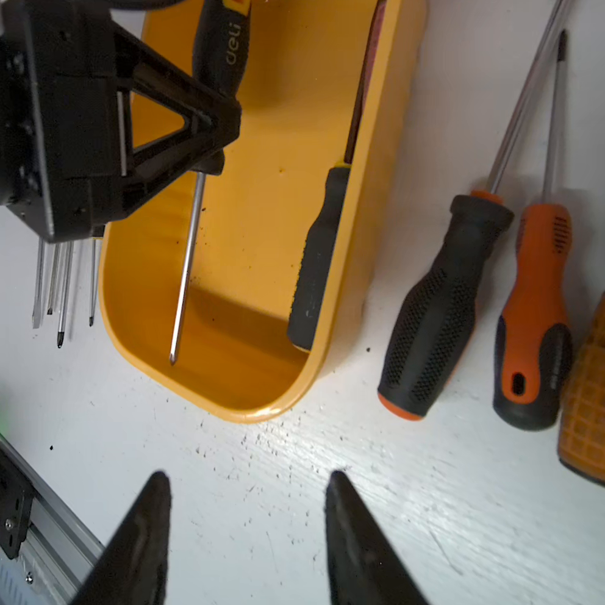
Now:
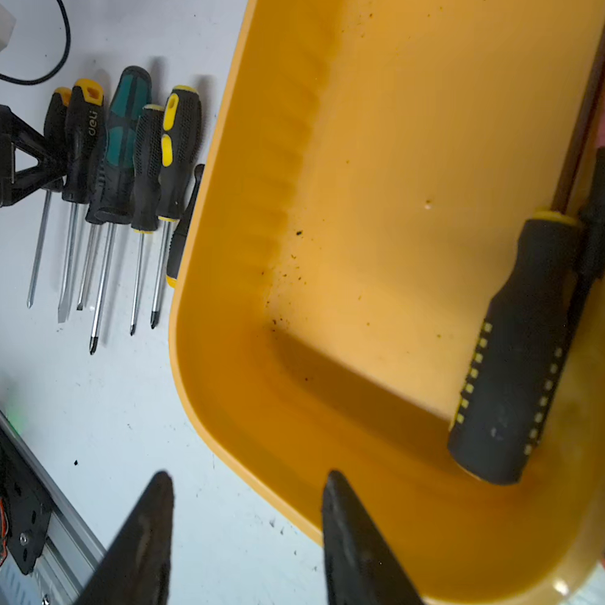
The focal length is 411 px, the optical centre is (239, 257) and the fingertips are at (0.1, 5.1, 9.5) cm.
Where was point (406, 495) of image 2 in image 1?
[272, 383]
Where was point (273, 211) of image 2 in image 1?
[182, 194]
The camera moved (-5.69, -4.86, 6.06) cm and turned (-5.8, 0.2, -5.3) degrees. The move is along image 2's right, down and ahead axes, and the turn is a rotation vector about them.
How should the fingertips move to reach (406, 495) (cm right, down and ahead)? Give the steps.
Same point in image 1: (272, 383)
Lens distortion: small
With the camera's turn undone = (272, 383) rotated by (5.8, -0.2, 5.3) degrees = (260, 341)
Parallax in y = 341 - 495 = -154 px
Pixels from centre = 341 - 257 = 84 px
Depth = (focal length * move down - pixels from centre * move ahead) / parallax = (411 * (-4.86) - 84 * 6.06) / (-154) = (-1997.46 - 509.04) / (-154) = -2506.5 / (-154) = 16.3 cm
Right of the camera: about 6.6 cm
Down from the camera: about 8.8 cm
Offset = (right, down, depth) - fingertips = (6.6, 8.8, 16.3) - (0.1, 5.1, 9.5) = (6.5, 3.7, 6.8) cm
Is that point where the fingertips would close? no
